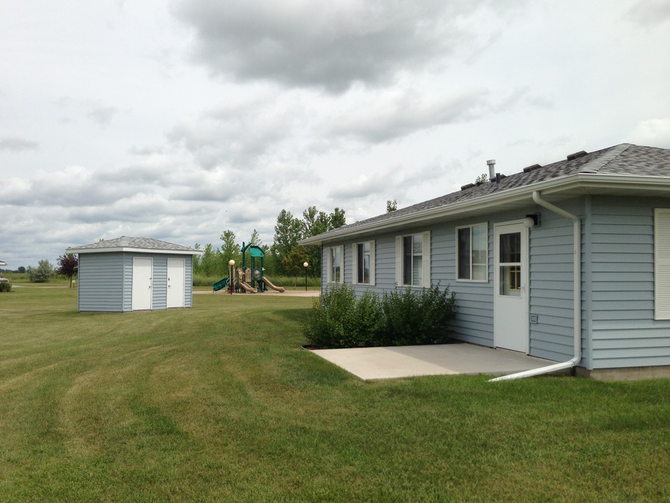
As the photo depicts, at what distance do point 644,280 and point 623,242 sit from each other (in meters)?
0.62

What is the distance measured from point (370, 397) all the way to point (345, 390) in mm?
474

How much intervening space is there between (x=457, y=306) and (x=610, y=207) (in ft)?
13.2

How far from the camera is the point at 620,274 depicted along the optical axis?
7.09 metres

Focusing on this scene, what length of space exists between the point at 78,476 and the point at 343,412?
8.23 ft

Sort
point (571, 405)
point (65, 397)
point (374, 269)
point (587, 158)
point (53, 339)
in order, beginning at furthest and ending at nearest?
point (374, 269), point (53, 339), point (587, 158), point (65, 397), point (571, 405)

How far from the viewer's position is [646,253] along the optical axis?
720cm

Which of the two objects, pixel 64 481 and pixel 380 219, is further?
pixel 380 219

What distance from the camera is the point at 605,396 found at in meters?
5.91

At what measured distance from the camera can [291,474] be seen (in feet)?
13.3

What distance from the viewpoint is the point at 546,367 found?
22.9ft

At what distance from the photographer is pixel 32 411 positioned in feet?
20.0

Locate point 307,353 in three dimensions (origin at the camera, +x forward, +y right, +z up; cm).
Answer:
(908, -47, -173)

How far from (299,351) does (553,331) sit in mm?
4118

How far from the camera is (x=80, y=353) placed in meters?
10.0

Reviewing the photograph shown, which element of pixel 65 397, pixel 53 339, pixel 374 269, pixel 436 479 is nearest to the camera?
pixel 436 479

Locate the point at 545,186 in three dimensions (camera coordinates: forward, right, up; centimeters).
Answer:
(693, 274, 85)

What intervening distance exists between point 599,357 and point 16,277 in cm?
8597

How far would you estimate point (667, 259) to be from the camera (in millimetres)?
7234

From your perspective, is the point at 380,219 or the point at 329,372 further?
the point at 380,219

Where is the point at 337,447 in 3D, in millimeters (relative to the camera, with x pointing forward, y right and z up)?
(4555, 21, -1675)

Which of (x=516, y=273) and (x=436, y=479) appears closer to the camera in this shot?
(x=436, y=479)

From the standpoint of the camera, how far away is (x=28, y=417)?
19.1 feet
